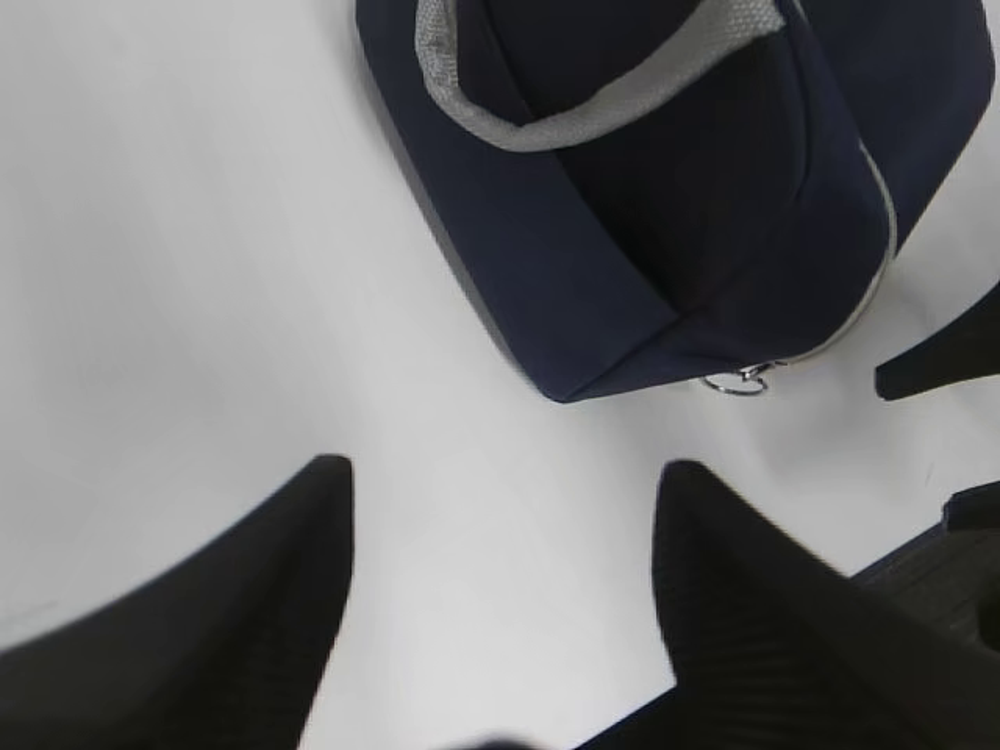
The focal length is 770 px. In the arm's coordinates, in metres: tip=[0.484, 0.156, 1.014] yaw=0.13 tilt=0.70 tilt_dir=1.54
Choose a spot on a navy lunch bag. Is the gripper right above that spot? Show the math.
Navy lunch bag: pixel (678, 188)
Where the gripper would land: (432, 584)
Error right in the image ≈ 0.067 m
Error up in the image ≈ 0.121 m
Image right, in the arm's axes = (cos(yaw), sin(yaw)) = (cos(0.13), sin(0.13)) = (0.992, 0.130)
Image up, in the arm's axes = (-sin(yaw), cos(yaw)) = (-0.130, 0.992)
Move = error right * image right + error up * image up = 0.067 * (0.992, 0.130) + 0.121 * (-0.130, 0.992) = (0.051, 0.129) m
New position = tip + move = (0.484, 0.156) + (0.051, 0.129) = (0.535, 0.285) m
Length of the move = sqrt(0.051^2 + 0.129^2) = 0.139 m
Lined up (within 0.02 m)? 0.139 >= 0.02, so no
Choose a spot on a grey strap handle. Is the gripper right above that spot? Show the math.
Grey strap handle: pixel (721, 27)
Where the gripper would land: (432, 584)
Error right in the image ≈ 0.062 m
Error up in the image ≈ 0.143 m
Image right, in the arm's axes = (cos(yaw), sin(yaw)) = (cos(0.13), sin(0.13)) = (0.992, 0.130)
Image up, in the arm's axes = (-sin(yaw), cos(yaw)) = (-0.130, 0.992)
Move = error right * image right + error up * image up = 0.062 * (0.992, 0.130) + 0.143 * (-0.130, 0.992) = (0.043, 0.150) m
New position = tip + move = (0.484, 0.156) + (0.043, 0.150) = (0.527, 0.306) m
Length of the move = sqrt(0.043^2 + 0.150^2) = 0.156 m
Lined up (within 0.02 m)? 0.156 >= 0.02, so no
